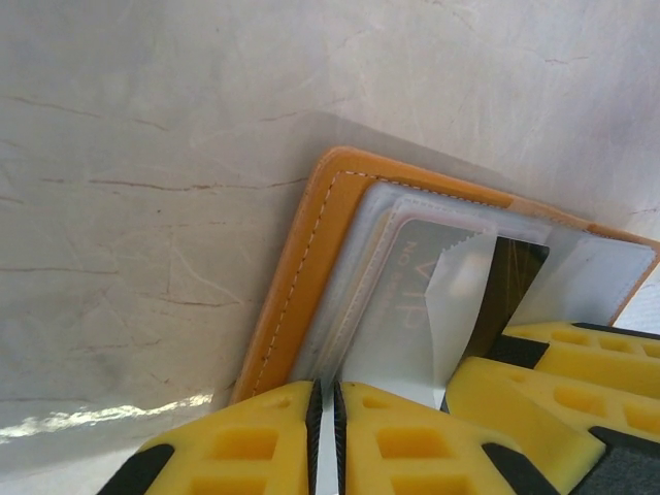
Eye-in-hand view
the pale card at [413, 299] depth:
0.09 m
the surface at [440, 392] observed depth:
0.12 m
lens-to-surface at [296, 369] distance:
0.09 m
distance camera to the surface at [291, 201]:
0.08 m
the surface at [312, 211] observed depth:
0.07 m
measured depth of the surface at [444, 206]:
0.08 m
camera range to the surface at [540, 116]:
0.10 m
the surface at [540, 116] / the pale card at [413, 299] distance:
0.06 m
